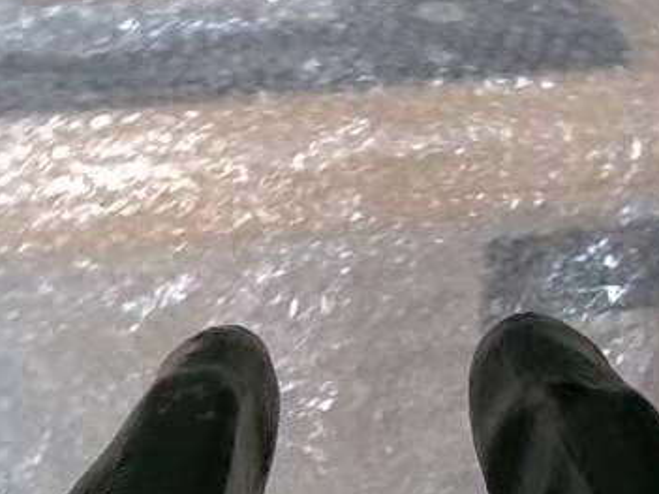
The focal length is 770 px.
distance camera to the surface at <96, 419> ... 0.337 meters
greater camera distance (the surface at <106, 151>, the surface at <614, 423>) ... the surface at <106, 151>
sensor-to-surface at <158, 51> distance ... 0.328 meters
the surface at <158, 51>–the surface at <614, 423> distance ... 0.293 meters
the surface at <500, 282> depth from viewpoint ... 0.350 meters
